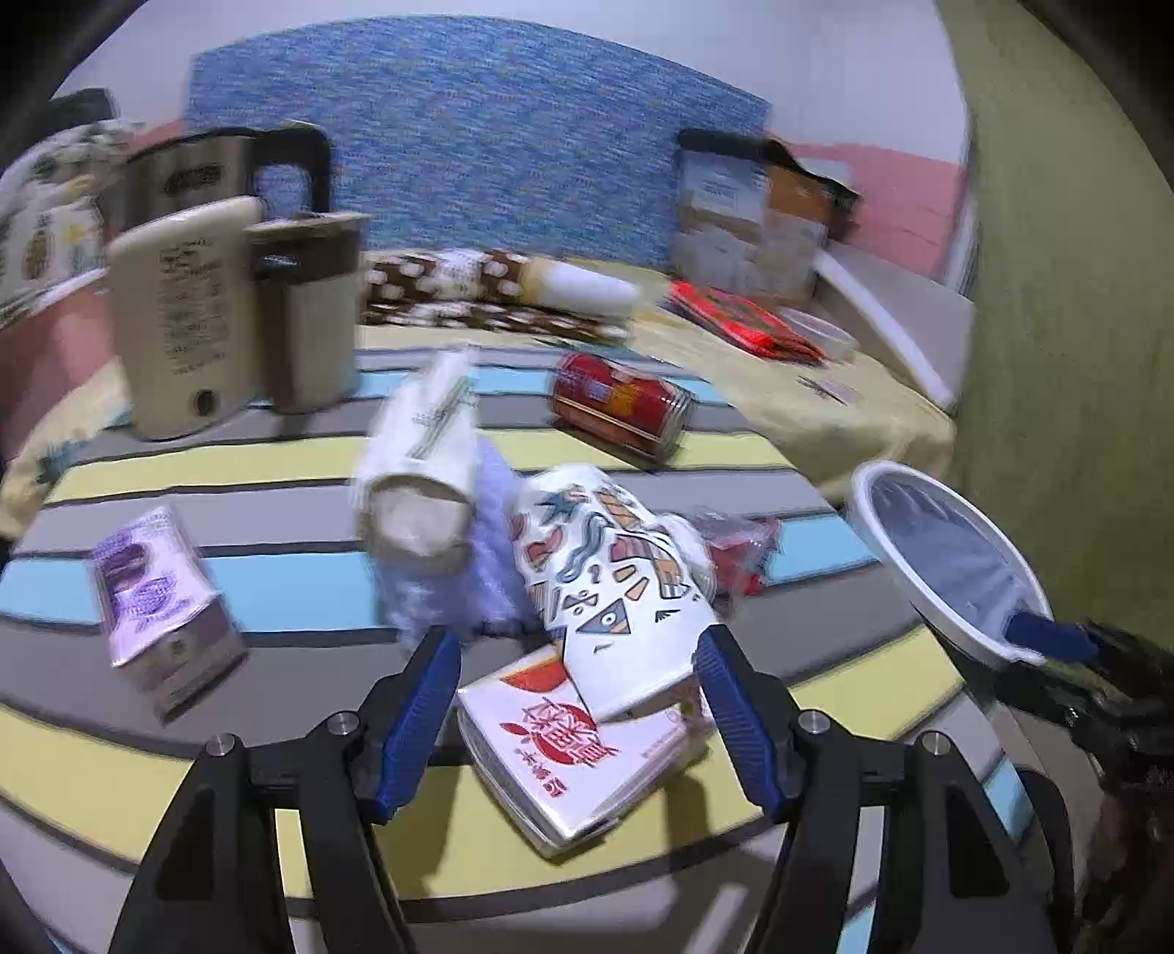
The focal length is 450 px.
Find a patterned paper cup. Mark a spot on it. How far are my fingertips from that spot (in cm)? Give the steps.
Where the fingertips would meet: pixel (581, 631), depth ≈ 13.1 cm
Patterned paper cup: pixel (615, 595), depth ≈ 12.8 cm
Forward = object depth - fingertip depth = 12.8 - 13.1 = -0.3 cm
Right of the fingertips ≈ 1.0 cm
Down from the fingertips ≈ -1.1 cm
Total distance = √(forward² + right² + down²) = √((-0.3)² + 1.0² + (-1.1)²) = 1.5 cm
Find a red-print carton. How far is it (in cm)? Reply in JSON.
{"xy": [580, 756], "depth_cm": 10.3}
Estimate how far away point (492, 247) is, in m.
1.18
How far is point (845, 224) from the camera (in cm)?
107.2
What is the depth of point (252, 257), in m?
0.19
